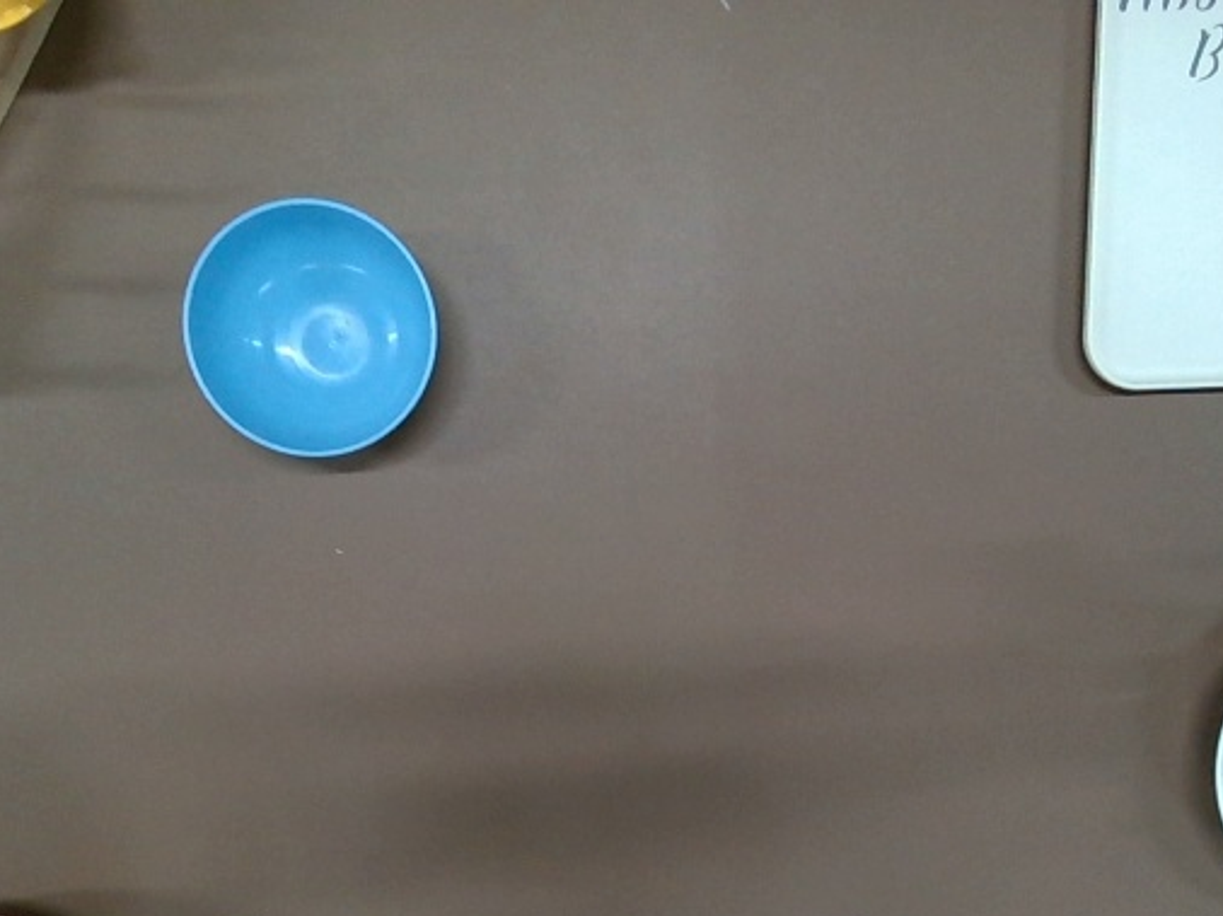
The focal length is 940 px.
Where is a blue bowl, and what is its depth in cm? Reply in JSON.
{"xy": [313, 320], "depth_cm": 52.9}
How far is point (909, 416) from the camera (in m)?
0.57
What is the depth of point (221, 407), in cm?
49.7
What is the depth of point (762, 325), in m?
0.56
